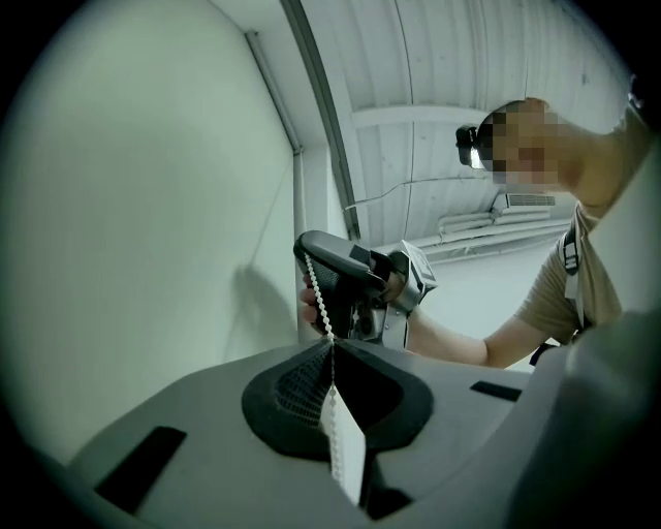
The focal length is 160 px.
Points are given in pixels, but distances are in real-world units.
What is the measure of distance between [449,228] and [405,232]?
57.4 cm

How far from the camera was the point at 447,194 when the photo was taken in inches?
57.29

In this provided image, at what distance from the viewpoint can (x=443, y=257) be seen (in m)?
1.859

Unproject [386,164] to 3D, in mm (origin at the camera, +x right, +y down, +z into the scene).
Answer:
(503, -895, 1259)

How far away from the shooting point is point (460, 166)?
1.167 m

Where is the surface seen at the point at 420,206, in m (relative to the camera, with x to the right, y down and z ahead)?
(1.031, -0.653, 1.621)

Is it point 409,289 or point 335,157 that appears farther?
point 335,157

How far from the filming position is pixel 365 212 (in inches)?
57.87

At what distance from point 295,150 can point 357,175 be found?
1.755 feet

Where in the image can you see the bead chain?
(320, 301)

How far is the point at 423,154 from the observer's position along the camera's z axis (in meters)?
1.138

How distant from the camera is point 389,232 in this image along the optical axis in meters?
2.002

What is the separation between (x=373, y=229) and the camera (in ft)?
6.458

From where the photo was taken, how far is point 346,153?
3.301 feet

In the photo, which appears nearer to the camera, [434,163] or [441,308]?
[434,163]

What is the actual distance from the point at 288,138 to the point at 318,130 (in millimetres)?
194

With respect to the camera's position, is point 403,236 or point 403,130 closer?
point 403,130

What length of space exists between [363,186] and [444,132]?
35.55 inches
